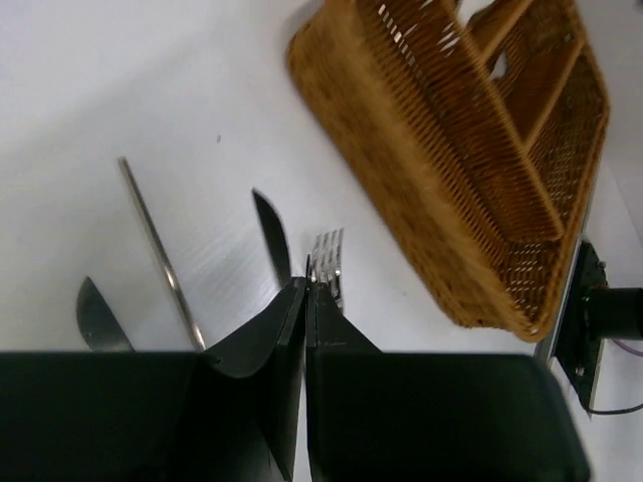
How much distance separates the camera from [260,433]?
0.06 metres

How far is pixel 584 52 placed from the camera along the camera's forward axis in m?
0.46

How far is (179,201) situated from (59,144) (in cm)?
5.6

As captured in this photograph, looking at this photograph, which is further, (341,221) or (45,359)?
(341,221)

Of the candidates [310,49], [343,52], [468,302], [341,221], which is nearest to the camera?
[343,52]

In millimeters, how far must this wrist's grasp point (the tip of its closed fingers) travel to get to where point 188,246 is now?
82

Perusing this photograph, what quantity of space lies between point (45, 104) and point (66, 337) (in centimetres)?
10.0

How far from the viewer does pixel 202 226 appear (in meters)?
0.21

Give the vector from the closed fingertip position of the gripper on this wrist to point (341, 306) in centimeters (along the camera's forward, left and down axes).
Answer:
(10.8, -1.9, 2.4)

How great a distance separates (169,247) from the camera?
19.4 cm

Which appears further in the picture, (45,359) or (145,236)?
(145,236)

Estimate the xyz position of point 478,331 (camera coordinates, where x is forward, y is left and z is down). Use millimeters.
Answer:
(358, -143, 79)

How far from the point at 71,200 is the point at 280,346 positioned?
0.449 ft

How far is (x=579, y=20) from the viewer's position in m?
0.45

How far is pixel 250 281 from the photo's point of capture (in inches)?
8.66

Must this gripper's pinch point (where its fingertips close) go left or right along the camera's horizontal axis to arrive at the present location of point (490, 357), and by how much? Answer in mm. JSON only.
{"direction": "right", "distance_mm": 21}

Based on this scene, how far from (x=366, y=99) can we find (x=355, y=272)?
0.11 metres

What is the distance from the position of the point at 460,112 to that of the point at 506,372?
329mm

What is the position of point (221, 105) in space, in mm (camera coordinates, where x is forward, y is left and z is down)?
(222, 56, -78)

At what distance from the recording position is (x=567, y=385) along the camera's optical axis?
0.44 m

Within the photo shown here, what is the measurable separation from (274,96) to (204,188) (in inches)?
3.11

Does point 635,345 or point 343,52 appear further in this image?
point 635,345

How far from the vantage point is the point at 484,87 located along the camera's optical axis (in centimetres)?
29.8

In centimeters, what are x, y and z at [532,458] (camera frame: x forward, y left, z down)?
(2.9, -1.6, 1.6)

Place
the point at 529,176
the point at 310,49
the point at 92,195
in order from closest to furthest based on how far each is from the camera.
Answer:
the point at 92,195
the point at 310,49
the point at 529,176

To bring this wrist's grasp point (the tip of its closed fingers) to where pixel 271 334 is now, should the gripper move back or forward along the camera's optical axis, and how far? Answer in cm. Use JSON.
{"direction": "back", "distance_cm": 5.8}

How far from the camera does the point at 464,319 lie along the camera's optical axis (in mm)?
322
